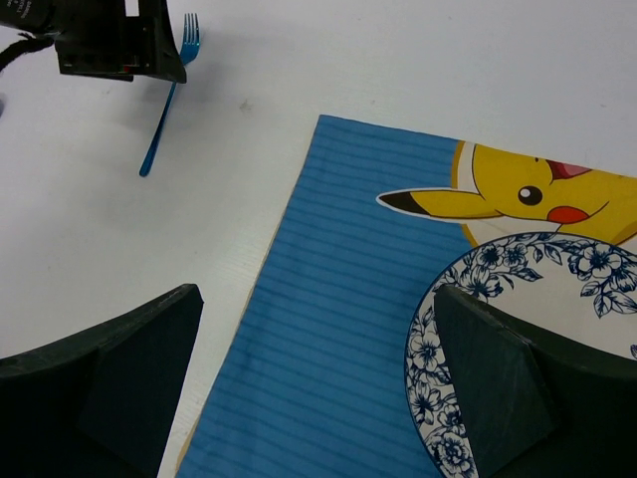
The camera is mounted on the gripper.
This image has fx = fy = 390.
Is the fork at [153, 150] positioned less than 73 centimeters from the arm's fingertips? Answer: yes
Say whether the blue-flowered white plate at [537, 300] is less than 13 centimeters from the pincer tips. Answer: no
